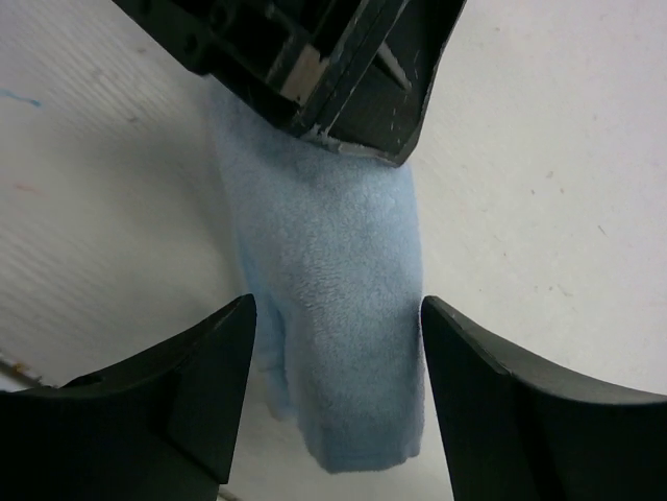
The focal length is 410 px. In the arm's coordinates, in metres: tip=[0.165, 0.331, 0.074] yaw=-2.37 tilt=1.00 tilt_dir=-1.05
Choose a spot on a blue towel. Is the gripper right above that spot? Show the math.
Blue towel: at (325, 221)
Going straight down, the gripper lands at: (338, 306)
Offset right in the image ~ -0.008 m
Offset up in the image ~ 0.029 m
Image right, in the arm's axes = (cos(yaw), sin(yaw)) = (cos(-2.37), sin(-2.37)) = (-0.717, -0.697)
Image up, in the arm's axes = (-sin(yaw), cos(yaw)) = (0.697, -0.717)
Move = offset right * image right + offset up * image up = -0.008 * (-0.717, -0.697) + 0.029 * (0.697, -0.717) = (0.026, -0.015) m
Goal = tip + move = (0.165, 0.331) + (0.026, -0.015) = (0.191, 0.316) m
Length of the move = sqrt(0.026**2 + (-0.015)**2) = 0.030 m
Lined up (within 0.02 m)? 0.030 >= 0.02, so no
